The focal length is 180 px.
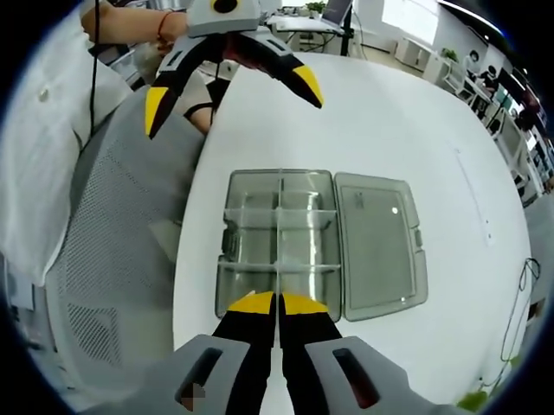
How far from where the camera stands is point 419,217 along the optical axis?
216 mm

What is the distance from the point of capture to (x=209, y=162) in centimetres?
27.2

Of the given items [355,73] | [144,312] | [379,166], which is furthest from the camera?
[355,73]

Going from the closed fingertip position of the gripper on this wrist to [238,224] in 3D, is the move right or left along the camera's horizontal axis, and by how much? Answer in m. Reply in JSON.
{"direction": "left", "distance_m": 0.050}

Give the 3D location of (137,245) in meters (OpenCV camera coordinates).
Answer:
(-0.182, 0.045, 0.183)

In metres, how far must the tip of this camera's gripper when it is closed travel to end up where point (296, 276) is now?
0.074

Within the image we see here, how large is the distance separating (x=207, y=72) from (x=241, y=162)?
1.014m

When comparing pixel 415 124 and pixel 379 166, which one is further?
pixel 415 124

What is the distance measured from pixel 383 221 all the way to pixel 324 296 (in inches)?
4.41

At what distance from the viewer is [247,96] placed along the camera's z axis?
0.351m

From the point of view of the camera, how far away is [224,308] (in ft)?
0.492

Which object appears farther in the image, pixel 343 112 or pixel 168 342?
pixel 343 112

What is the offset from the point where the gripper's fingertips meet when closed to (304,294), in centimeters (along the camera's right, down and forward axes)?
(2.6, 3.1, 6.2)

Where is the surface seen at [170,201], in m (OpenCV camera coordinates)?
(-0.160, -0.014, 0.241)

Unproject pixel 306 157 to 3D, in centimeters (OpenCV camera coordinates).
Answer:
(4.4, -8.1, 26.5)

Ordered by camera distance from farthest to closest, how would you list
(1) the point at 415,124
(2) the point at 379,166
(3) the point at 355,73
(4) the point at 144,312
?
(3) the point at 355,73, (1) the point at 415,124, (2) the point at 379,166, (4) the point at 144,312

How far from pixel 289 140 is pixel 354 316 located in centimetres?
26.2

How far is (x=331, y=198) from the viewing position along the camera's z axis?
200mm

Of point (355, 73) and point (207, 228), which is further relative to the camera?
point (355, 73)

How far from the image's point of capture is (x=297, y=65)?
0.454ft

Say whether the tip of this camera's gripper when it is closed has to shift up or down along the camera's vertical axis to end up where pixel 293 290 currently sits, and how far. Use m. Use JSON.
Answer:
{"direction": "down", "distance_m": 0.026}

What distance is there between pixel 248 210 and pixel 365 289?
0.483 feet

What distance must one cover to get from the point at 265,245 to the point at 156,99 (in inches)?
7.58

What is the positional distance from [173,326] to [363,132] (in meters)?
0.427

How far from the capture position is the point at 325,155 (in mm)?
266

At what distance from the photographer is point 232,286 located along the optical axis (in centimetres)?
19.4

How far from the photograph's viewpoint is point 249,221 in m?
0.205
